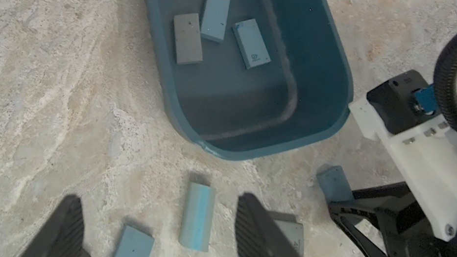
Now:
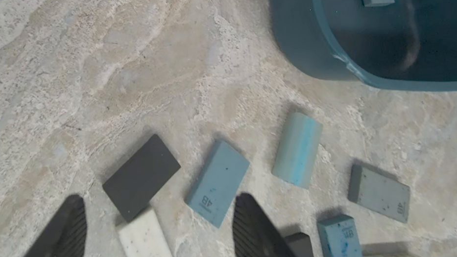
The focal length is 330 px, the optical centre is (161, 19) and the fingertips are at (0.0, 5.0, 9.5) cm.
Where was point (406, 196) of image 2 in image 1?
[300, 233]
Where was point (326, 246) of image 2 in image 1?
out of view
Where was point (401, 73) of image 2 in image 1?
[280, 125]
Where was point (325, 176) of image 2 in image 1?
[228, 232]
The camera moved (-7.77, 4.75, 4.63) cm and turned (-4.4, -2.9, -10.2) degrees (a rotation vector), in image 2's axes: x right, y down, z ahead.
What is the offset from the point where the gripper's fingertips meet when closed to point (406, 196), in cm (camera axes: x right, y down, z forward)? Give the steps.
Match in image 1: (300, 233)
Lens distortion: small
With the camera's turn undone = (300, 233) rotated by (4.4, 2.9, 10.2) degrees = (276, 224)
Shift in x = 276 - 406 = -130 px
Pixels from centre = 276 - 161 = 115 px
Depth = (focal length · move right - pixels from centre · move ahead) / shift = (330 · (-7.77) - 115 · 4.63) / (-130) = (-2564.1 - 532.45) / (-130) = -3096.55 / (-130) = 23.8 cm
Right of the camera ≈ 17.7 cm
Down from the camera ≈ 12.0 cm
From the fingertips = (right, down, depth) - fingertips = (17.7, 12.0, 23.8) - (0.0, 5.0, 9.5) = (17.7, 7.0, 14.3) cm
Between the fingers? no
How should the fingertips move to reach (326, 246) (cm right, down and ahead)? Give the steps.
Match in image 1: out of view, so can't triangulate
Depth by eye ≈ 22.3 cm
Right of the camera ≈ 11.2 cm
Down from the camera ≈ 14.4 cm
From the fingertips = (right, down, depth) - fingertips = (11.2, 14.4, 22.3) - (0.0, 5.0, 9.5) = (11.2, 9.4, 12.8) cm
Between the fingers? no
